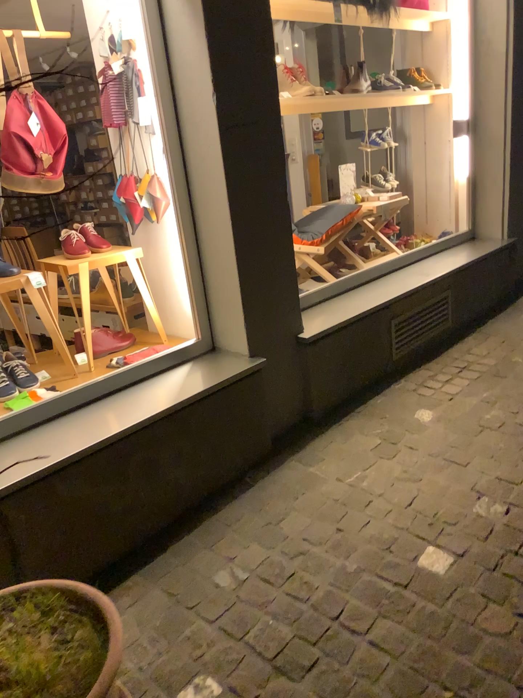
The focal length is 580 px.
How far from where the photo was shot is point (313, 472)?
7.65 feet

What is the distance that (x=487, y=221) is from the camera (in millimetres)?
4012

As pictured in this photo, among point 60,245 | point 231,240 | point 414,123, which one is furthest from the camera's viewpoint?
point 414,123

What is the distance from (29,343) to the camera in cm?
255

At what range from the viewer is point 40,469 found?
1.28 m

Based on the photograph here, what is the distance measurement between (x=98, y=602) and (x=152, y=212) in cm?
172

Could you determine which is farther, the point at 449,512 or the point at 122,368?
the point at 122,368

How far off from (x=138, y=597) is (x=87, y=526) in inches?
11.1

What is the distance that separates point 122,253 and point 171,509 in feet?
3.79

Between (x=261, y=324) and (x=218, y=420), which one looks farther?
(x=261, y=324)

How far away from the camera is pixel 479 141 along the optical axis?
12.8 feet

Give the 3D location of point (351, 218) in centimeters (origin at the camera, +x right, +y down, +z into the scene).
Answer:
(55, -74, 348)

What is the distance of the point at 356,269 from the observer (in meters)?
3.40

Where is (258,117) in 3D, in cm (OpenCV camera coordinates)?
(-1, -88, 226)

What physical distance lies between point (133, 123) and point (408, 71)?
236 centimetres

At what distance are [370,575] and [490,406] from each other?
3.93ft

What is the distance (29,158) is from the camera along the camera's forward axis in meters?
2.38

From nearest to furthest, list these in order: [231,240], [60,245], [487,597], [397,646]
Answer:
1. [397,646]
2. [487,597]
3. [231,240]
4. [60,245]

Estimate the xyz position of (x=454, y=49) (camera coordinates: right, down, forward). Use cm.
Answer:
(129, -193, 383)

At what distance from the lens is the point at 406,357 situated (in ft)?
10.5

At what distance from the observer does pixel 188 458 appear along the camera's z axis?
2164 millimetres

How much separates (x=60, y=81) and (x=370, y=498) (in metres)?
2.05

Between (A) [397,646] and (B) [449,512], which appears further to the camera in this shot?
(B) [449,512]
